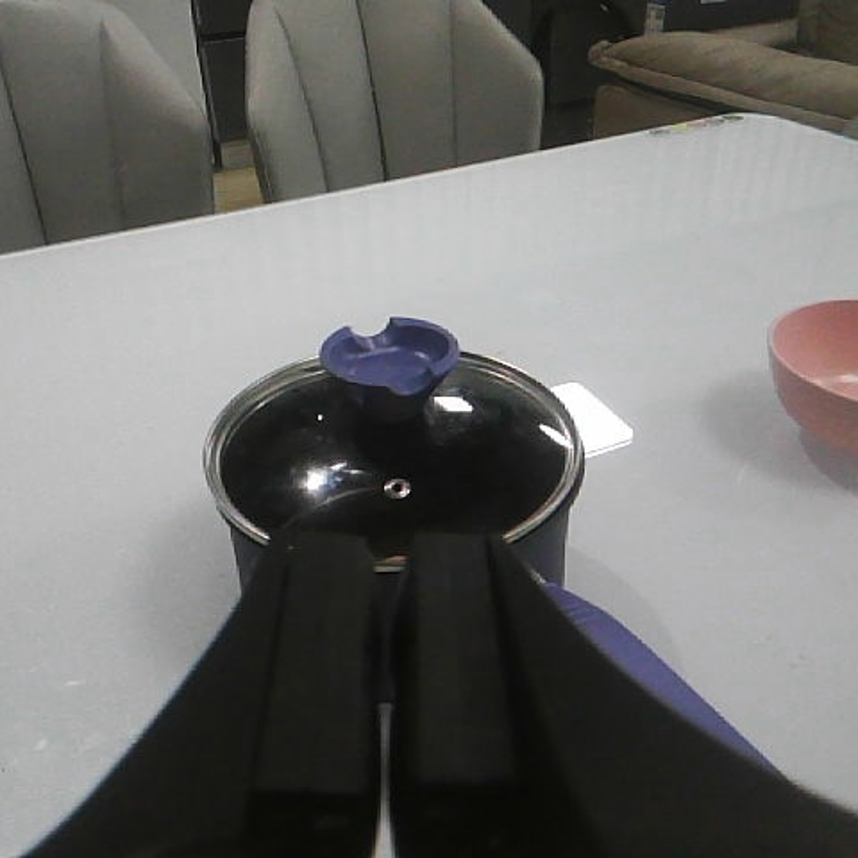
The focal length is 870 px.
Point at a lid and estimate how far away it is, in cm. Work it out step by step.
Location: (487, 456)
Endpoints: (206, 466), (581, 449)
Size in the image = sqrt((581 - 206)**2 + (466 - 449)**2) = 375 px
Actual size ~ 16.9 cm
Depth = focal length * actual size / size in the image = 870 * 16.9 / 375 = 39.2 cm
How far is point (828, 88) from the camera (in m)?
1.50
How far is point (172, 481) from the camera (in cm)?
53.2
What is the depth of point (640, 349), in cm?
63.6
